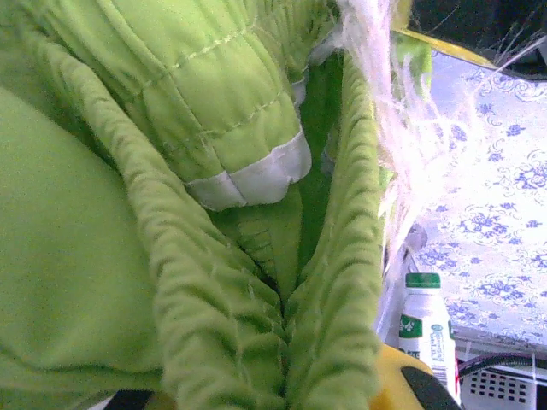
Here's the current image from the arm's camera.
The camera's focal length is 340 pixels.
**Where along the depth axis is the surface at x=412, y=25, counting from the camera?
(1) 137 millimeters
(2) 249 millimeters**
(1) 137 millimeters

**Estimate the distance that separates the surface at x=446, y=231 and the surface at x=479, y=48.
(1) 306 millimeters
(2) 452 millimeters**
(1) 306 millimeters

**Distance from the surface at x=535, y=213 to the surface at x=498, y=213?
(1) 47 millimeters
(2) 30 millimeters**
(2) 30 millimeters

**Compute the depth of the surface at x=535, y=213 in camera coordinates.
(1) 576 millimeters
(2) 322 millimeters
(3) 180 millimeters**
(2) 322 millimeters

**What is the depth value of the surface at x=498, y=213?
(1) 556 millimeters
(2) 342 millimeters
(3) 902 millimeters**
(2) 342 millimeters

**Need the camera-distance difference: the surface at x=496, y=189 minus the surface at x=479, y=48.
(1) 200 millimeters
(2) 107 millimeters**
(1) 200 millimeters

